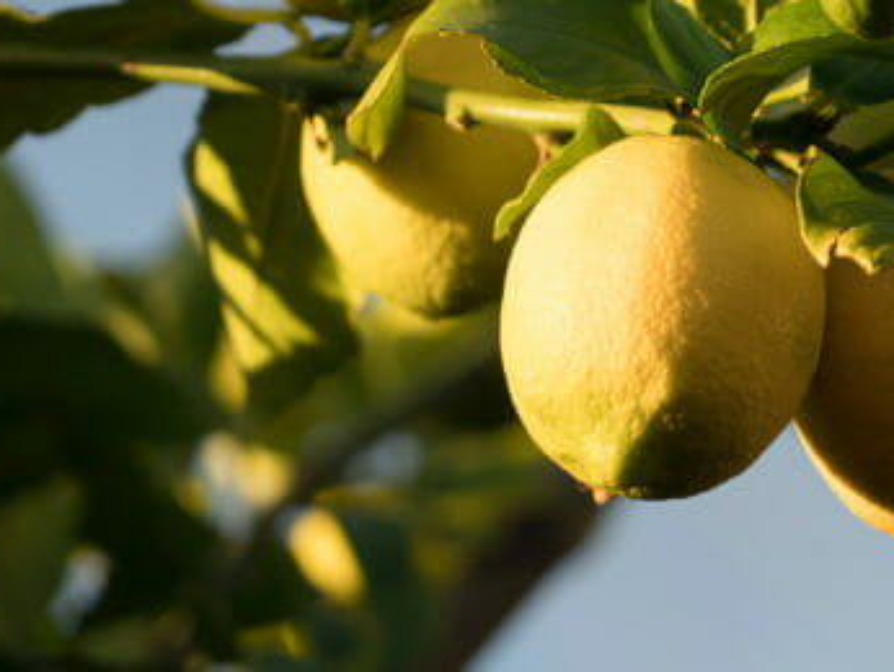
If I'm looking through this camera, how far away is the ripe yellow lemon located at (660, 319)? No need to be exact. Spell it out.
fifty-seven centimetres
depth from camera for pixel (264, 306)
No need to be exact. Spell it out.
seventy-eight centimetres
Give an estimate of the distance between the ripe yellow lemon located at (660, 319) and pixel (623, 60). No need to be exact. Spell it out.
nine centimetres
